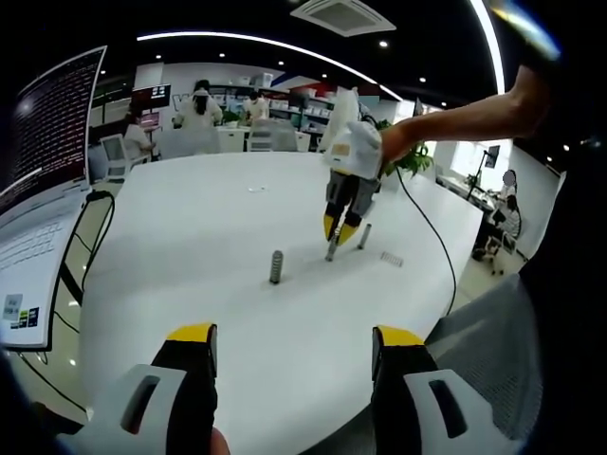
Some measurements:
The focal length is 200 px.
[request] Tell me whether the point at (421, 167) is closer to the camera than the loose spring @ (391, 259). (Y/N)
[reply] N
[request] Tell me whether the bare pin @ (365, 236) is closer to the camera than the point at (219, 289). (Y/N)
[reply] N
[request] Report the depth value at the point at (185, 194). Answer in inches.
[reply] 20.4 inches
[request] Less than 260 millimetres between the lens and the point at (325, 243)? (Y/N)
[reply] N
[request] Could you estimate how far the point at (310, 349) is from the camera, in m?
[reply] 0.220 metres
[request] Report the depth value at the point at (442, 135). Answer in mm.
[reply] 229 millimetres
